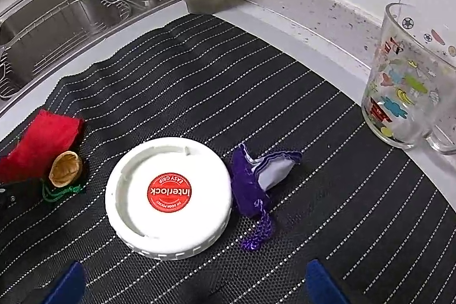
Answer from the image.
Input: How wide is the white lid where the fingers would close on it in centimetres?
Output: 9.2
